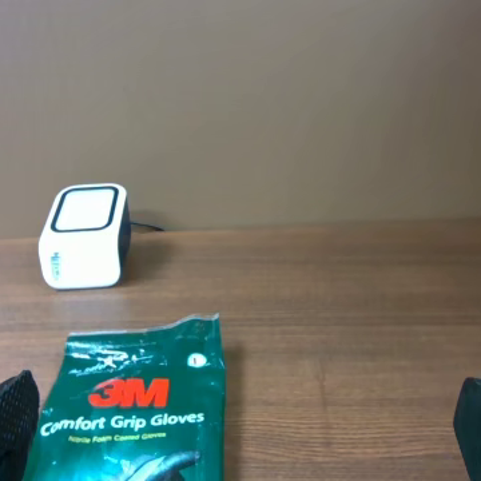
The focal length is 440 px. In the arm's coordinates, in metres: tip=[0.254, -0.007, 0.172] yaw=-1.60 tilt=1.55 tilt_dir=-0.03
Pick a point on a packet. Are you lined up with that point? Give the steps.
Packet: pixel (131, 425)
Going straight down, the gripper lands: below the picture
Error right in the picture ≈ -0.086 m
Error up in the picture ≈ 0.140 m
Picture right, in the arm's axes = (cos(yaw), sin(yaw)) = (cos(-1.60), sin(-1.60)) = (-0.029, -1.000)
Picture up, in the arm's axes = (-sin(yaw), cos(yaw)) = (1.000, -0.029)
Move = error right · picture right + error up · picture up = -0.086 · (-0.029, -1.000) + 0.140 · (1.000, -0.029) = (0.142, 0.082) m
New position = tip + move = (0.254, -0.007) + (0.142, 0.082) = (0.396, 0.075) m
Distance to move = √(0.142² + 0.082²) = 0.164 m
Lined up (within 0.02 m)? 0.164 ≥ 0.02, so no
